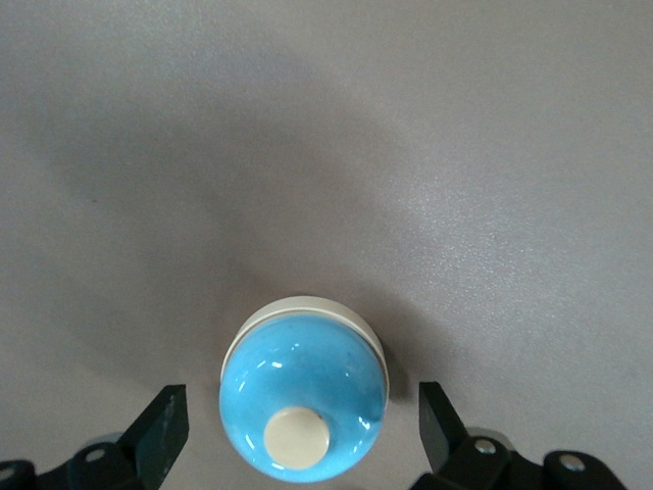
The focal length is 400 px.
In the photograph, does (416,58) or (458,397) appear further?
(458,397)

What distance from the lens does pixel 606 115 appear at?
14.2 centimetres

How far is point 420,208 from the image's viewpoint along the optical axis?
0.148 meters

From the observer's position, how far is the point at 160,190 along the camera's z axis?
148 millimetres

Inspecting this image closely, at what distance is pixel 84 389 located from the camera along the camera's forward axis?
0.162 meters

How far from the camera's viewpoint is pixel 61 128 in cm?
14.5

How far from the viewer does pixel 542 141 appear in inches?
5.66

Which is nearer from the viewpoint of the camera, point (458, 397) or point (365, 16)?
point (365, 16)

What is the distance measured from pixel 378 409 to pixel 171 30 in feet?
0.491

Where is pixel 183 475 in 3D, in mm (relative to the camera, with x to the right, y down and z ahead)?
(-62, 98, 168)

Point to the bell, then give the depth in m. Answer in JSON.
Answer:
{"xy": [303, 397], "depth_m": 0.120}

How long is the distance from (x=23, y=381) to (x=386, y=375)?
14.8 cm

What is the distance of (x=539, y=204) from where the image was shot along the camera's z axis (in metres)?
0.147

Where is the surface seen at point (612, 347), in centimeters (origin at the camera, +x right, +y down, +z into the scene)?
(11.3, 4.0, 15.6)

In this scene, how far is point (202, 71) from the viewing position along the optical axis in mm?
142

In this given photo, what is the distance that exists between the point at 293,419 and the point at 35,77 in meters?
0.151

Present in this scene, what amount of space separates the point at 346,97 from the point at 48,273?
134mm
